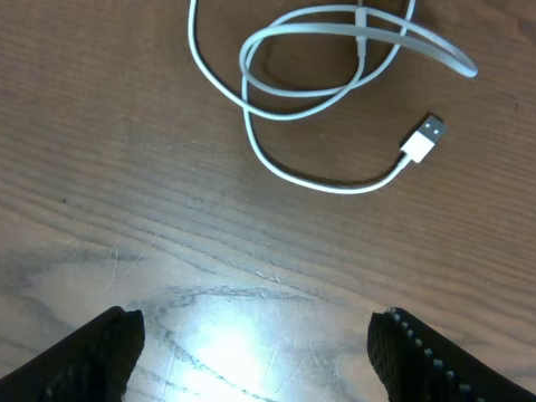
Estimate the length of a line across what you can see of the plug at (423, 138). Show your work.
Physical size ≈ 2.8 cm
Opposite edges: (409, 155), (440, 120)
Size in pixels = √((440 − 409)² + (155 − 120)²) = 47 px
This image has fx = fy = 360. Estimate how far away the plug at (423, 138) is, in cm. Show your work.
Depth = focal length × physical size / size in pixels = 360 × 2.8 / 47 = 21.4 cm
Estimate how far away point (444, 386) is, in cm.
6.6
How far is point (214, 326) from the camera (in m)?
0.227
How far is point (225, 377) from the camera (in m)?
0.231
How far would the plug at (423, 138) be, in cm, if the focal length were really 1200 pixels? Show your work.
Depth = focal length × physical size / size in pixels = 1200 × 2.8 / 47 = 71.5 cm
